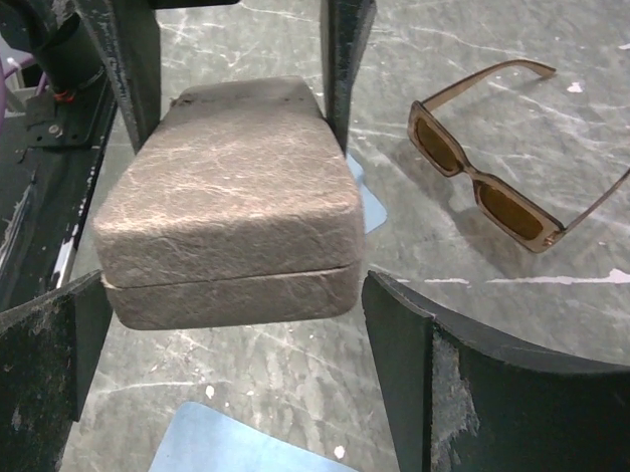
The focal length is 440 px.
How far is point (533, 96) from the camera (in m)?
0.382
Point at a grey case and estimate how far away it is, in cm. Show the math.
Pixel: (229, 220)
Edge pixels: (94, 217), (358, 192)
Size in the image = sqrt((358 - 94)^2 + (217 - 192)^2) = 265 px
Physical size: about 6.2 cm
Distance from the camera = focal length * physical size / size in the image = 440 * 6.2 / 265 = 10.3 cm
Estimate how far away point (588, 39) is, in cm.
40.2
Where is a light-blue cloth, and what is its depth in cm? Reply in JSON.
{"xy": [209, 444], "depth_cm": 29.1}
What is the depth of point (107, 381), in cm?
32.3
